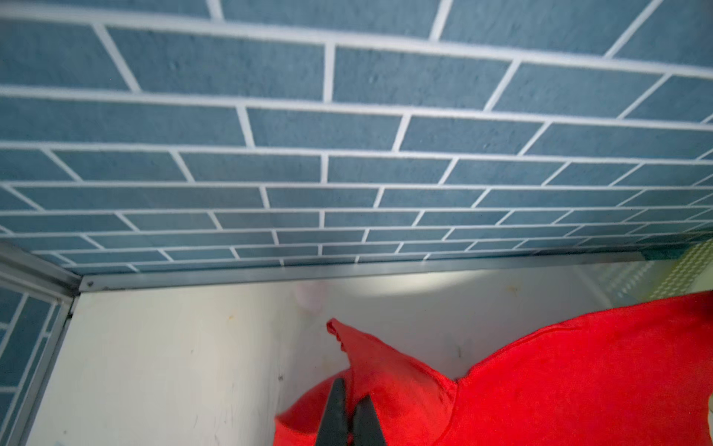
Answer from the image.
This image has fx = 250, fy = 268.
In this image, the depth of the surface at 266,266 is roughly 0.379 m.
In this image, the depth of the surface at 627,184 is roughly 0.297 m.
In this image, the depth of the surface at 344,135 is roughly 0.187 m.
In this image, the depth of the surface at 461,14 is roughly 0.130 m.
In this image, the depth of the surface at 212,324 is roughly 0.341 m.
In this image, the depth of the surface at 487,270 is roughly 0.427 m.
